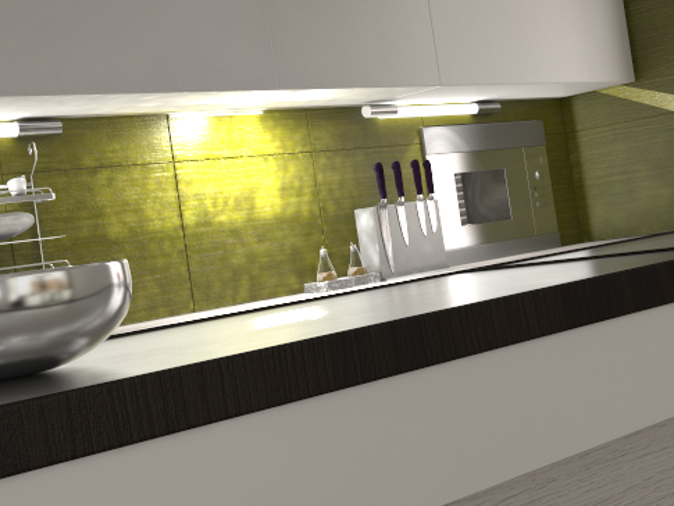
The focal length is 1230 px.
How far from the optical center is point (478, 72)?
3.76 metres

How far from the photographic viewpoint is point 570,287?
1455mm

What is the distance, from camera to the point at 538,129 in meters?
4.48

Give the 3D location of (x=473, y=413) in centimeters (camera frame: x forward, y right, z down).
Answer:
(132, 14, 17)

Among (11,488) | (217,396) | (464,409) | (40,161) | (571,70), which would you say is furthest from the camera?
(571,70)

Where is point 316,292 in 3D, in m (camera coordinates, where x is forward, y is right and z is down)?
(3.50, -0.06, 0.11)

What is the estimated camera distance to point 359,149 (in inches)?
151

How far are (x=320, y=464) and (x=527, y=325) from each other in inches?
13.5

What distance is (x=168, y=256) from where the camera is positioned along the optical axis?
3299mm

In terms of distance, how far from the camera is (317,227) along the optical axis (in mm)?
3690

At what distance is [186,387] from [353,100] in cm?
269

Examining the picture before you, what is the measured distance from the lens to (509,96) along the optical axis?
4.26m

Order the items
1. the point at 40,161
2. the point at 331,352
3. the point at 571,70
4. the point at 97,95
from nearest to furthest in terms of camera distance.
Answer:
the point at 331,352, the point at 97,95, the point at 40,161, the point at 571,70

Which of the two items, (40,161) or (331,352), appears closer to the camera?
(331,352)

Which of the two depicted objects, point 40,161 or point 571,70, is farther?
point 571,70

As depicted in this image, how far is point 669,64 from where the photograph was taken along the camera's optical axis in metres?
4.28

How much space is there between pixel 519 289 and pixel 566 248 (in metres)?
2.79

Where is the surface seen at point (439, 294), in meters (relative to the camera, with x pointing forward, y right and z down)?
(1.70, 0.14, 0.06)

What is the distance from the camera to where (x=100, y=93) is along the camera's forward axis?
2.80 meters

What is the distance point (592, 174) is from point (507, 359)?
330 centimetres

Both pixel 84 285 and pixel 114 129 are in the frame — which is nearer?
pixel 84 285

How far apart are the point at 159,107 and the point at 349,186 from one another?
81cm

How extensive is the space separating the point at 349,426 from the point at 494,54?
2782 millimetres
